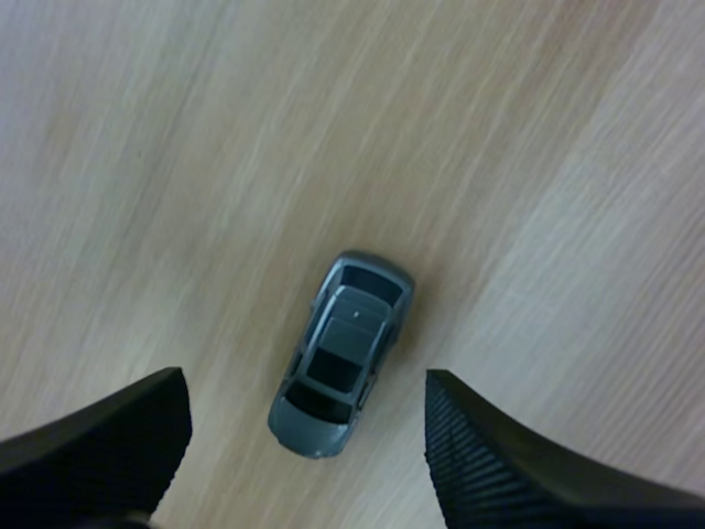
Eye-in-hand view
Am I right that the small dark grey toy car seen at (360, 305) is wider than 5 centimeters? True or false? False
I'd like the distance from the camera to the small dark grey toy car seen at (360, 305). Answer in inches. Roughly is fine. 5
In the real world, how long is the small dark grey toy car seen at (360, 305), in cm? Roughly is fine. 7
